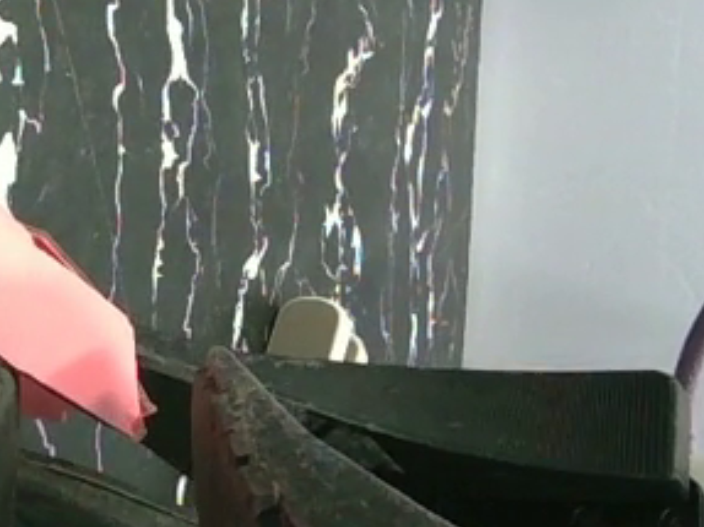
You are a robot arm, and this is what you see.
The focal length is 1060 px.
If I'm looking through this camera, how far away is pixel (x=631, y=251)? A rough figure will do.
Roughly 72 centimetres.
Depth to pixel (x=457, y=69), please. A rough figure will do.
Roughly 66 centimetres.
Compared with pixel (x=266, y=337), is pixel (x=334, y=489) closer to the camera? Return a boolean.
True
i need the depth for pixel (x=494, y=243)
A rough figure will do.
Roughly 74 centimetres.
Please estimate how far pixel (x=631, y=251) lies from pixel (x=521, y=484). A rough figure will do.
Roughly 53 centimetres.
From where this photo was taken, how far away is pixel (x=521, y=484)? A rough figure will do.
Roughly 21 centimetres.
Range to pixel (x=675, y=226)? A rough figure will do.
Roughly 71 centimetres.
